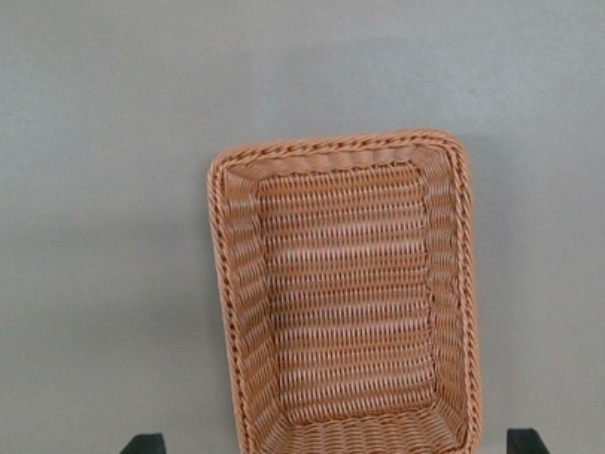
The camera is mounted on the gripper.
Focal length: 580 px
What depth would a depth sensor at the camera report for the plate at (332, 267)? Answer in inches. Not in view
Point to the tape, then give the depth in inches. No tape visible
